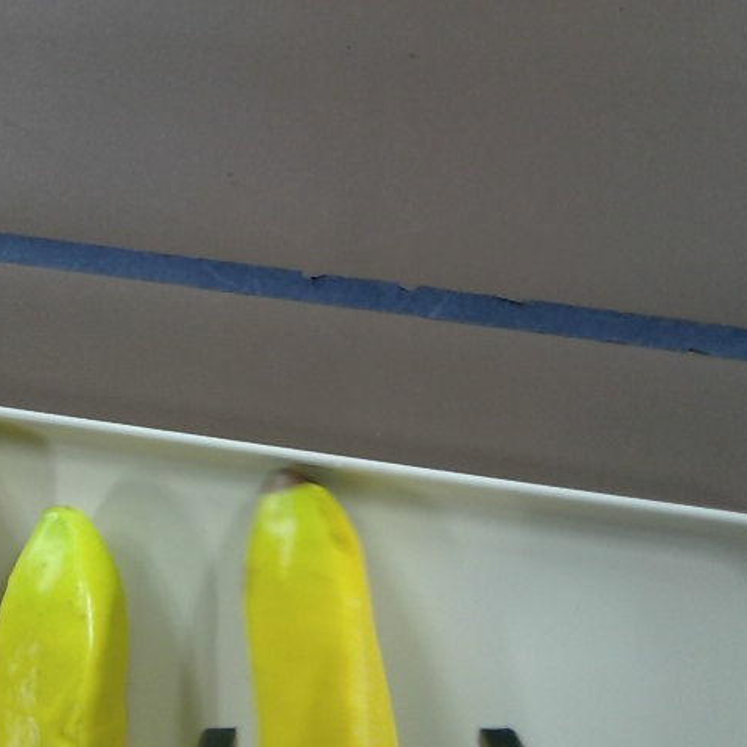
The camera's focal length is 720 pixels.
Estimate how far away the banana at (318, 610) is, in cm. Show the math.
Real span ≈ 3.2 cm
Edges: (247, 618), (369, 605)
Apparent span = √((369 − 247)² + (618 − 605)²) = 123 px
Distance = focal length × real span / apparent span = 720 × 3.2 / 123 = 18.7 cm
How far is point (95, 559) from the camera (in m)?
0.200
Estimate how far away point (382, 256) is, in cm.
22.8
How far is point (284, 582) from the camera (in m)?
0.184
